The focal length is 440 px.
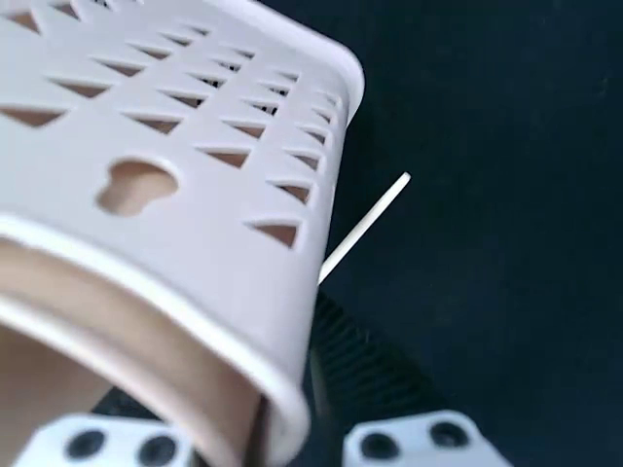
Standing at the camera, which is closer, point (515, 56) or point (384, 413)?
point (384, 413)

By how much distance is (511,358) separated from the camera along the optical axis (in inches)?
9.90

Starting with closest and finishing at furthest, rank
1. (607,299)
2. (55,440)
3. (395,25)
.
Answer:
(55,440)
(395,25)
(607,299)

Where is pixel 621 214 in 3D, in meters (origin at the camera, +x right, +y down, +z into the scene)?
(0.166, -0.007, 0.233)

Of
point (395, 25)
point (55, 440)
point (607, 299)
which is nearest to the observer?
point (55, 440)

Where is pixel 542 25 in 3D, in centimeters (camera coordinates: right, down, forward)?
(11.3, -9.7, 21.1)

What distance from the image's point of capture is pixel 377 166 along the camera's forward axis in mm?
223

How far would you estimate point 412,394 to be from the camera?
8.7 centimetres

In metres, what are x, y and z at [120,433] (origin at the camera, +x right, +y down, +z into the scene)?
(-0.032, 0.035, 0.075)

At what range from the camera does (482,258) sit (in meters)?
0.237

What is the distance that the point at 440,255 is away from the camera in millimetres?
236

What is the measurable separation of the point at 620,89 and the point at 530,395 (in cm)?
17.3

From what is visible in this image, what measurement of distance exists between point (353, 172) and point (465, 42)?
8.0 centimetres

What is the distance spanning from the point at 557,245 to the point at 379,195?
3.94 inches

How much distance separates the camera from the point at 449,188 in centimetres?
22.7

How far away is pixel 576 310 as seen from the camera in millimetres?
246

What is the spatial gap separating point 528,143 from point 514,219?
3.9 cm

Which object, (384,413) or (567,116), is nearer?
(384,413)

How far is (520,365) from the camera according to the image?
253 millimetres

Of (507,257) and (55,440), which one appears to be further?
(507,257)

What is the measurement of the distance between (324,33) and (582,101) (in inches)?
5.21

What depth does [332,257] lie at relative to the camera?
0.231 metres

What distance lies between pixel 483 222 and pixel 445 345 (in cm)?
7.3
